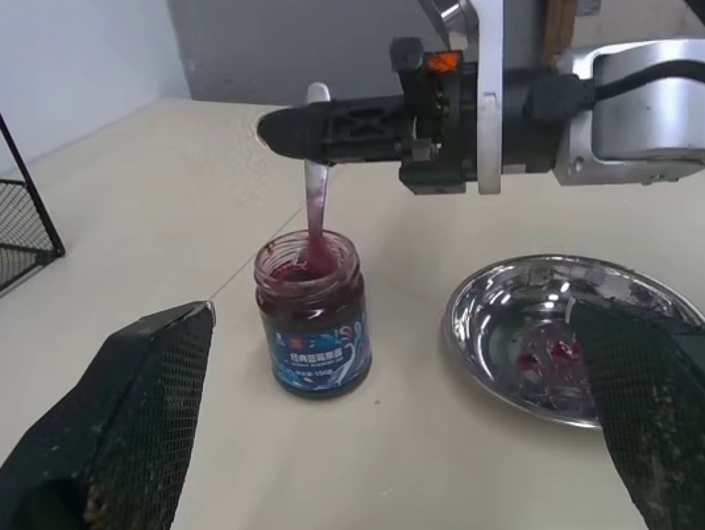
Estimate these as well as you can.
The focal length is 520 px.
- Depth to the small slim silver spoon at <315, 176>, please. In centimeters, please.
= 25.7
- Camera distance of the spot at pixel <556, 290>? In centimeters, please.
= 32.8
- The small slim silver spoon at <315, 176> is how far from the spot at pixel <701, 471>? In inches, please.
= 8.4
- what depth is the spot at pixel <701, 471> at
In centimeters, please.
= 6.4
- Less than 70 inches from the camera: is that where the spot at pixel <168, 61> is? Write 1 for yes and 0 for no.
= 1
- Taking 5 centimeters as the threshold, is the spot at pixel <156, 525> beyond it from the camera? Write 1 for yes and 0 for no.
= 1
